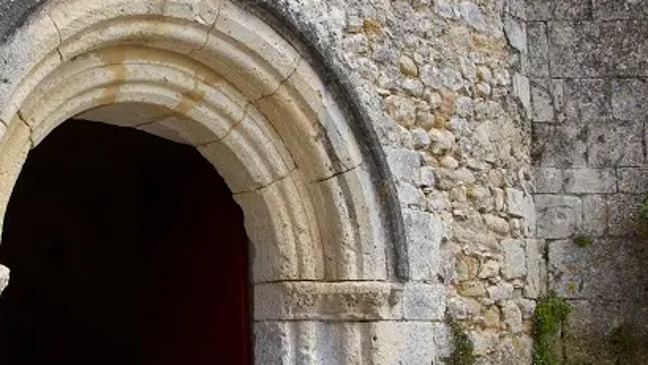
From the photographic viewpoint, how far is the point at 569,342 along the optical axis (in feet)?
18.3

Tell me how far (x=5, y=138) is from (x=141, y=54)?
77 cm

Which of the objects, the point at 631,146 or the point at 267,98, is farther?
the point at 631,146

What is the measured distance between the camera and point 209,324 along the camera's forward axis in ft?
15.1

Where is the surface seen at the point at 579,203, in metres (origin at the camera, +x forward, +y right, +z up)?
(5.74, 1.54, -0.13)

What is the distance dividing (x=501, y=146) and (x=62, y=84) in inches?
109

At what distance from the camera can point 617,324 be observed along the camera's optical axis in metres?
5.62

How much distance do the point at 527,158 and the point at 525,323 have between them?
1004 mm

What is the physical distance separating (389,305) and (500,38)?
197 centimetres

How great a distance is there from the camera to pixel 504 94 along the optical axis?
553 cm

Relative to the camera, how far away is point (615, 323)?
5620 mm

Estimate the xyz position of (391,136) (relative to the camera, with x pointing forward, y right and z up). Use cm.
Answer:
(459, 32, 22)

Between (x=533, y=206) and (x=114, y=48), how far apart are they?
9.69 feet

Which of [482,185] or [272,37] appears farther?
[482,185]

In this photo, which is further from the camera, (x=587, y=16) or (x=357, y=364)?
(x=587, y=16)

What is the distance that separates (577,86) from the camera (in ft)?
19.3

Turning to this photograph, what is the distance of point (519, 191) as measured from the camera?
5.52m

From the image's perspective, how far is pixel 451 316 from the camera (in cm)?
475

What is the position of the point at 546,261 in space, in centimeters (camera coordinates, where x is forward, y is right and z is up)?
(566, 133, -48)

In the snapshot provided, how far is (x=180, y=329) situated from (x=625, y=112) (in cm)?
306

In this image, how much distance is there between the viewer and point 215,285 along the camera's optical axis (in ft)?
15.1
